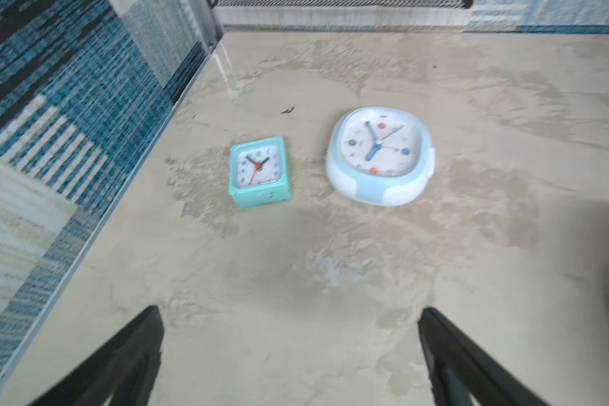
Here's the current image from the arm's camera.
Question: Does the round clock at [381, 151] lie left or right of the jaws?
Answer: right

Question: How far forward is the small square clock at [258, 159], measured from the fingertips along where the gripper points (cm)?
Answer: about 18.1 cm

Question: For alignment with the small square clock at [258, 159], what lateral step should the arm take (cm)?
Answer: left 3.7 cm

